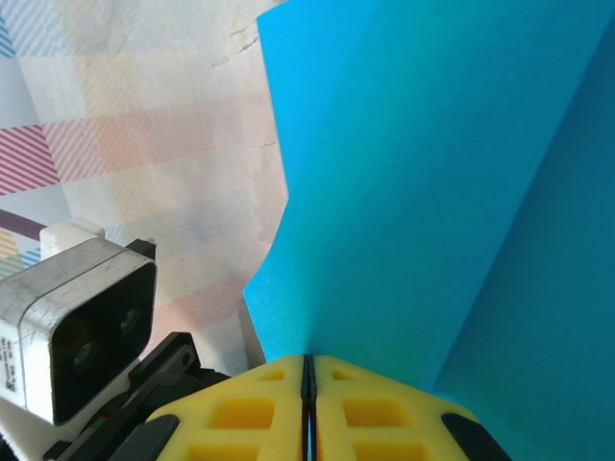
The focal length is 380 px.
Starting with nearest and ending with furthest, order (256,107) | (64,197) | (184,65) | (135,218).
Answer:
1. (256,107)
2. (184,65)
3. (135,218)
4. (64,197)

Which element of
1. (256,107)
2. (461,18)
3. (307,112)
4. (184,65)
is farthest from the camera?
(184,65)

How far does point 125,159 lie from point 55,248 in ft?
0.386

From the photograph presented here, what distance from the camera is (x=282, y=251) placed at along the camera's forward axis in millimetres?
103

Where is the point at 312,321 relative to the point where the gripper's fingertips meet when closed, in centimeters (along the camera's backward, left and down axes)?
(-0.7, -0.1, -1.1)

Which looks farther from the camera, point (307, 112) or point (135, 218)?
point (135, 218)

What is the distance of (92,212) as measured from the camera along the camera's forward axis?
389 mm

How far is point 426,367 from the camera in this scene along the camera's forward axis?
0.279ft

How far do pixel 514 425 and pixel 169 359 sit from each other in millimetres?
146

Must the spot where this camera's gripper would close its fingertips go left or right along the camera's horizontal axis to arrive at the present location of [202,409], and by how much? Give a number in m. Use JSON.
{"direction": "left", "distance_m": 0.019}

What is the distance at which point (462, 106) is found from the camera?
0.206ft

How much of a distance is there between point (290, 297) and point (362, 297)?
2.3 centimetres

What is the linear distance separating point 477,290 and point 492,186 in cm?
2.1

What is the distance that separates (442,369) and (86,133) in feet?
1.023

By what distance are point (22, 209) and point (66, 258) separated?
54.1cm

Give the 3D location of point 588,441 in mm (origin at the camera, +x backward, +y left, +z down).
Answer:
(-65, -50, 36)

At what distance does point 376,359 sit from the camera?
0.299 feet

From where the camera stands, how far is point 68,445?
0.427ft

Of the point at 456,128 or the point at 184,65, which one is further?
the point at 184,65

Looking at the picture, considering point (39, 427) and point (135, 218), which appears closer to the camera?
point (39, 427)

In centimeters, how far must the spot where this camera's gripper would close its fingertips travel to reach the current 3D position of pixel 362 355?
1.4

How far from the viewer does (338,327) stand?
9.5 centimetres

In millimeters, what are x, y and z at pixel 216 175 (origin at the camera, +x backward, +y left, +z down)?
(-143, 33, -21)

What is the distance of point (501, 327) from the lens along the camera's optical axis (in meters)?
0.071

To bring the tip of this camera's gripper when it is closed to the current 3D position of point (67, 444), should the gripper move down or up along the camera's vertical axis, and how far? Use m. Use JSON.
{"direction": "down", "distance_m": 0.039}

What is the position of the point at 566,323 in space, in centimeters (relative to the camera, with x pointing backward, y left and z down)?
(-6.2, -4.4, 1.5)

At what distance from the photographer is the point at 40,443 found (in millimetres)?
126
